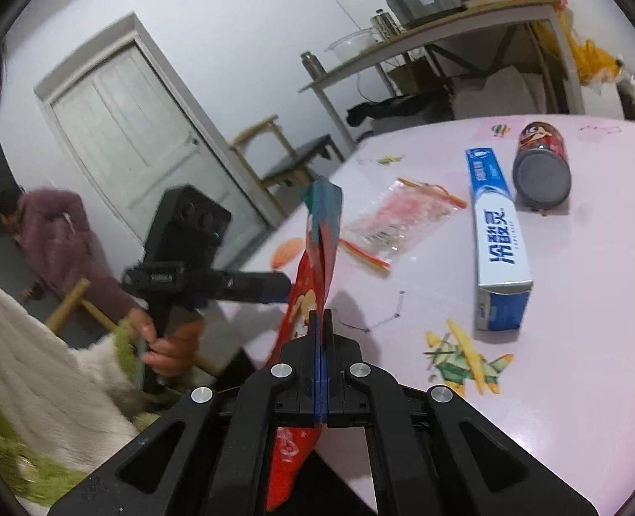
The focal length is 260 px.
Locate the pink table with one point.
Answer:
[568,316]

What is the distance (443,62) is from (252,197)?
177.1cm

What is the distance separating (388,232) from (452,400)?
26.1 cm

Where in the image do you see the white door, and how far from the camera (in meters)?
[127, 139], 1.248 meters

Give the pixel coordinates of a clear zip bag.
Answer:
(400, 219)

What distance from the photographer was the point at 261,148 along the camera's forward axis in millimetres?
1523

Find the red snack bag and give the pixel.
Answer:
(322,232)

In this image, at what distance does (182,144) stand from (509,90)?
1.996 meters

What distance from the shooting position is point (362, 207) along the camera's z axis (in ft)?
1.278

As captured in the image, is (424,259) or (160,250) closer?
(160,250)

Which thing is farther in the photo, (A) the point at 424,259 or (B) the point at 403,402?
(A) the point at 424,259

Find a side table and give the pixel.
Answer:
(442, 34)

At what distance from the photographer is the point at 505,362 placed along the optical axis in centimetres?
12.8

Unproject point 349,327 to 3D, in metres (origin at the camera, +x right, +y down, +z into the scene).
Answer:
(0.030, 0.065, 0.234)

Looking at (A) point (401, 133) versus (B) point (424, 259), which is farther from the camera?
(A) point (401, 133)

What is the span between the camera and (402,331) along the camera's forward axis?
198mm

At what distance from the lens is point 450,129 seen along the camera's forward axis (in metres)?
0.444

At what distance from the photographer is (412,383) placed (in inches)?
6.29

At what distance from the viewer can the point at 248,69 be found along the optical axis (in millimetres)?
1355

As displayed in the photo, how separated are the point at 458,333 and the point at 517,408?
7.8 centimetres

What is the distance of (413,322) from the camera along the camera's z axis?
0.198 m

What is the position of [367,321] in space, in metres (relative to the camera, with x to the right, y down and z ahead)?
(0.046, 0.057, 0.226)

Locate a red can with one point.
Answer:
[541, 169]
